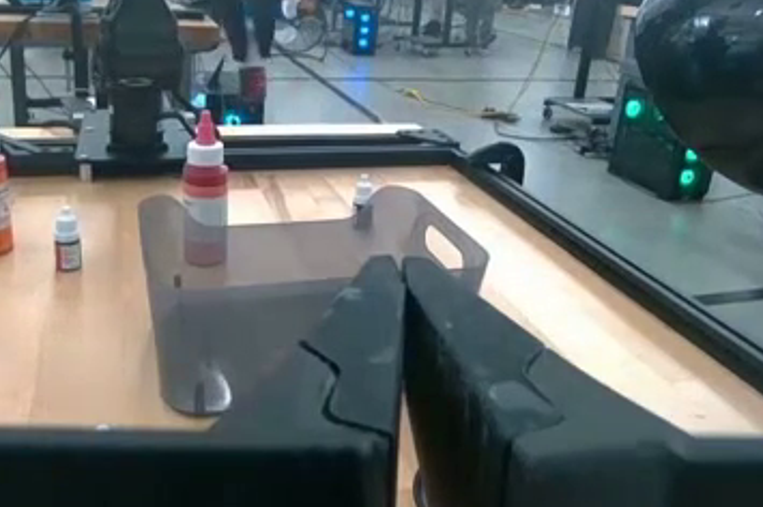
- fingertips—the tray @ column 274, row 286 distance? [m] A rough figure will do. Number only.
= 0.27
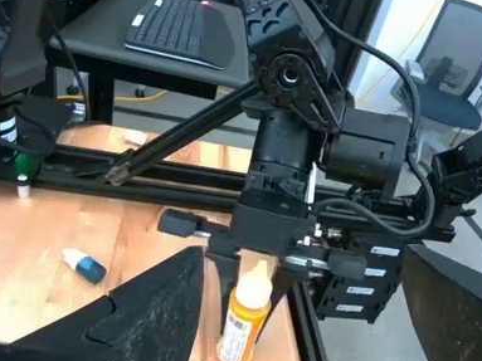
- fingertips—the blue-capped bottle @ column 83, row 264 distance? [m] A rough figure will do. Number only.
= 0.35
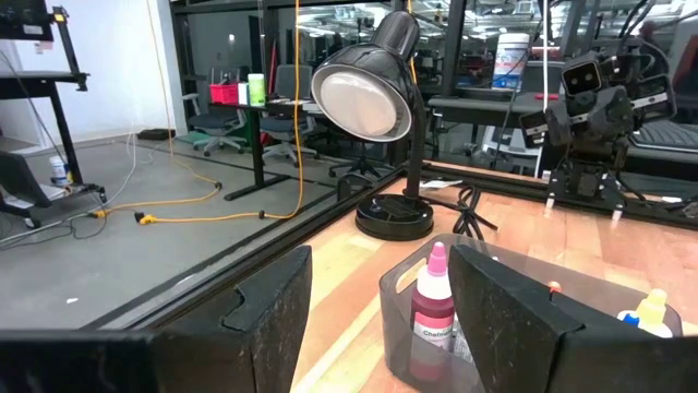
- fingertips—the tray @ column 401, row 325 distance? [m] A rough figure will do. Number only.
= 0.17
